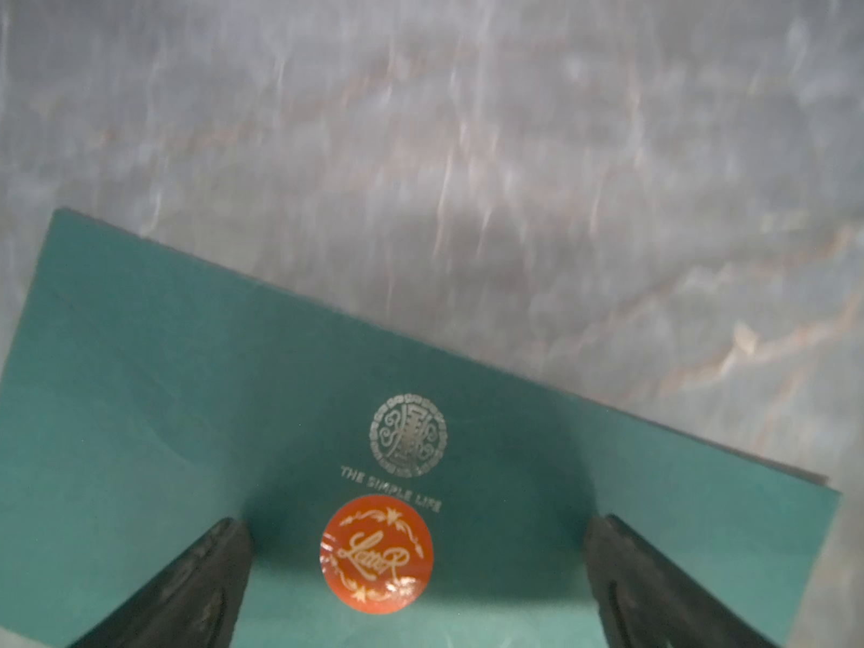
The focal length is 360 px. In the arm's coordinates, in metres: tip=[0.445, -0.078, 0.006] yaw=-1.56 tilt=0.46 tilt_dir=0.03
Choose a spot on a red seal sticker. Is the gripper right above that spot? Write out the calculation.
Red seal sticker: at (377, 543)
Going straight down, the gripper lands at: (415, 530)
Offset right in the picture: about -0.009 m
Offset up in the picture: about -0.001 m
Picture right, in the arm's axes = (cos(yaw), sin(yaw)) = (cos(-1.56), sin(-1.56)) = (0.011, -1.000)
Picture up, in the arm's axes = (-sin(yaw), cos(yaw)) = (1.000, 0.011)
Move = offset right * picture right + offset up * picture up = -0.009 * (0.011, -1.000) + (-0.001) * (1.000, 0.011) = (-0.001, 0.009) m
Target = tip + move = (0.445, -0.078) + (-0.001, 0.009) = (0.444, -0.069) m
Length of the move = sqrt((-0.001)^2 + 0.009^2) = 0.009 m
Lined up (within 0.02 m)? 0.009 < 0.02, so yes
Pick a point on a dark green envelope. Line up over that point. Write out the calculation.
Dark green envelope: at (193, 392)
Going straight down, the gripper lands at: (415, 530)
Offset right in the picture: about -0.058 m
Offset up in the picture: about 0.034 m
Picture right, in the arm's axes = (cos(yaw), sin(yaw)) = (cos(-1.56), sin(-1.56)) = (0.011, -1.000)
Picture up, in the arm's axes = (-sin(yaw), cos(yaw)) = (1.000, 0.011)
Move = offset right * picture right + offset up * picture up = -0.058 * (0.011, -1.000) + 0.034 * (1.000, 0.011) = (0.033, 0.058) m
Target = tip + move = (0.445, -0.078) + (0.033, 0.058) = (0.478, -0.020) m
Length of the move = sqrt(0.033^2 + 0.058^2) = 0.067 m
Lined up before the move (within 0.02 m)? 0.067 >= 0.02, so no
